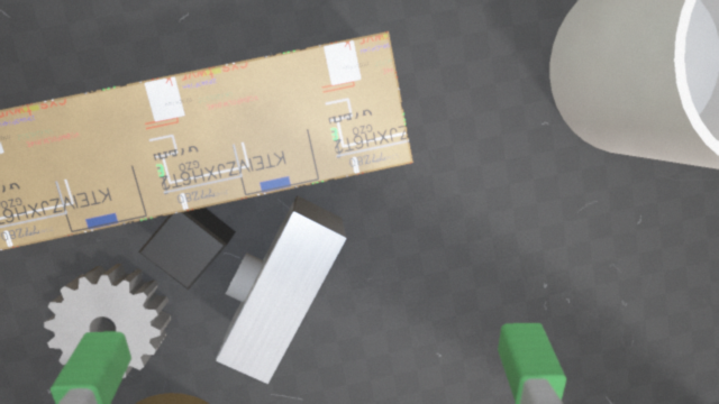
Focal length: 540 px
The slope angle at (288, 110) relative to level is 0°.
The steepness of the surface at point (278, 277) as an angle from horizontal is 0°.
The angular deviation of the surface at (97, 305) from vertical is 90°.
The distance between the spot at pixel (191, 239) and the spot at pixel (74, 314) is 6.6 centimetres.
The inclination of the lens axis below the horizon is 79°.
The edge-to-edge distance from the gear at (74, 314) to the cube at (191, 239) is 1.7 centimetres.
